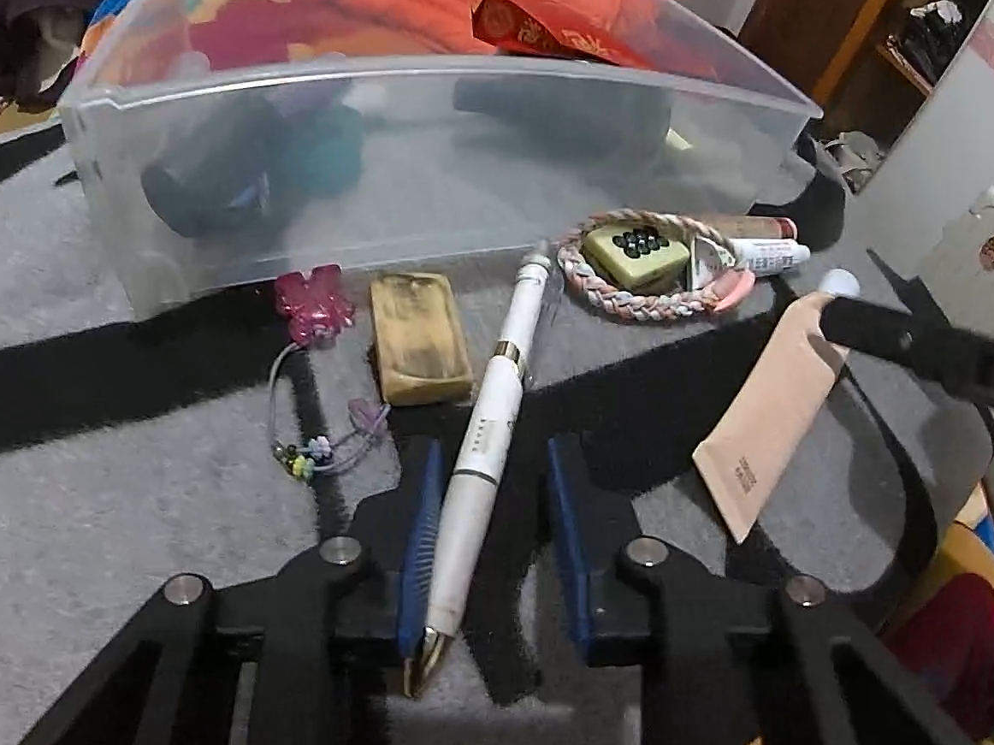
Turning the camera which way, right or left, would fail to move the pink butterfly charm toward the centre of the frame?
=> right
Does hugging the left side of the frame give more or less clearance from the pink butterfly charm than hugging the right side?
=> less
